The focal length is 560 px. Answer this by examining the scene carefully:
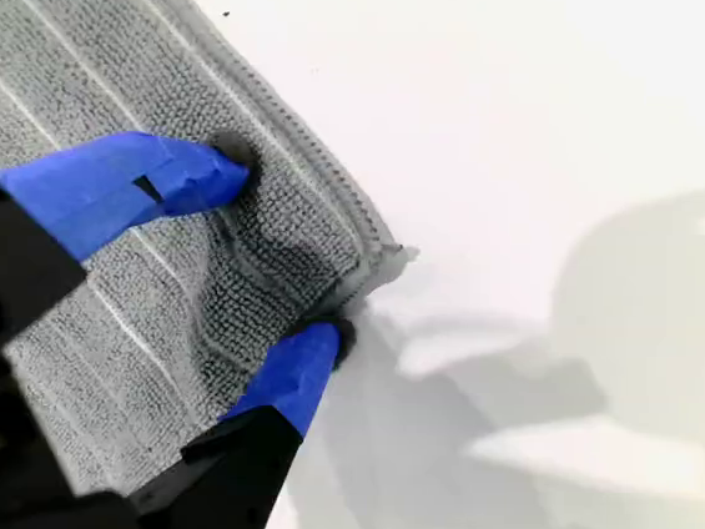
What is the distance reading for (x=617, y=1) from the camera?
0.108 metres

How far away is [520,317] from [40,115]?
5.94 inches

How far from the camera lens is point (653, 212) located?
0.116m

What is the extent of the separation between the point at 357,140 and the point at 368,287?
3.8 centimetres

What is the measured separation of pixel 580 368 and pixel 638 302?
2.1cm

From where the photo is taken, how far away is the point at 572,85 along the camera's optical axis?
4.56 inches

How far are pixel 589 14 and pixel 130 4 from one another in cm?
11.4

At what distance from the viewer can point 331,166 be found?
142mm

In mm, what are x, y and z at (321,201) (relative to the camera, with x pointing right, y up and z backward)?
(-8, 16, -146)

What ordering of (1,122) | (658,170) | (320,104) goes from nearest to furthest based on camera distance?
1. (658,170)
2. (320,104)
3. (1,122)

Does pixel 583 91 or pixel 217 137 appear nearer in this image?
pixel 583 91

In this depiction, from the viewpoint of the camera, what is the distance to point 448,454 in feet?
0.515

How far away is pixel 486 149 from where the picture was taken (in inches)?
4.98

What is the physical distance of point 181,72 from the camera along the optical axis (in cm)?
15.1

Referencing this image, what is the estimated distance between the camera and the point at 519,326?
13.7cm

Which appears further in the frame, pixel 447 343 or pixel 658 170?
pixel 447 343

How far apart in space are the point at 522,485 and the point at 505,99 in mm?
101

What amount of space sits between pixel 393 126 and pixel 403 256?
3.2cm

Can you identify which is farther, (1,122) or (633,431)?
(1,122)

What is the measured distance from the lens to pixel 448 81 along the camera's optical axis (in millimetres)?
125

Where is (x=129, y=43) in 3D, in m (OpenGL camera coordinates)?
(-0.060, 0.059, -0.155)

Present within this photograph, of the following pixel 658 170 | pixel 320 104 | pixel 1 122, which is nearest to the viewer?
pixel 658 170

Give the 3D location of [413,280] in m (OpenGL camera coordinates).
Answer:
(0.016, -0.004, -0.144)
